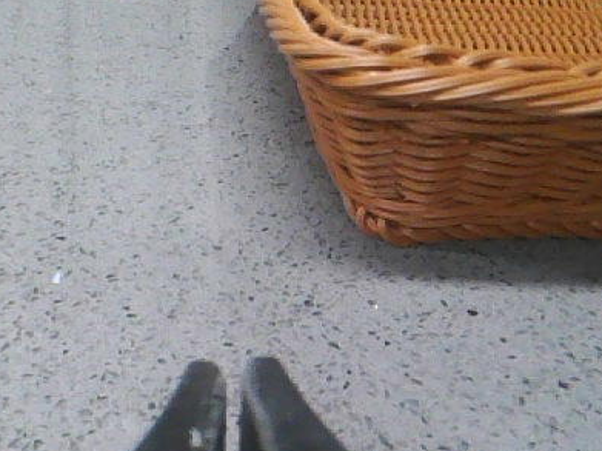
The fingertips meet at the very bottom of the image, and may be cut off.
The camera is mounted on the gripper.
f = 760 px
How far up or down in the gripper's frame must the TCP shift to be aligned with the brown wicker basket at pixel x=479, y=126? up: 3.2 cm
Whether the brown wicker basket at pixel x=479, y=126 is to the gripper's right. yes
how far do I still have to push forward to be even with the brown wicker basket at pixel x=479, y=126 7.9 cm
